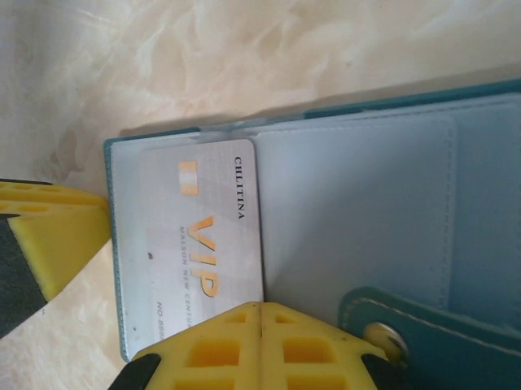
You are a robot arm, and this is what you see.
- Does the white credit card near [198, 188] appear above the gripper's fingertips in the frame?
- Yes.
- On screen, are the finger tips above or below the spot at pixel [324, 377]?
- The finger tips appear above the spot at pixel [324, 377] in the picture.
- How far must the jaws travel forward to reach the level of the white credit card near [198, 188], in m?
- That'd be 0.031 m.
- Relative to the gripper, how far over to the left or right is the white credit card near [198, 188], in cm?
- Roughly 2.2 cm to the left.
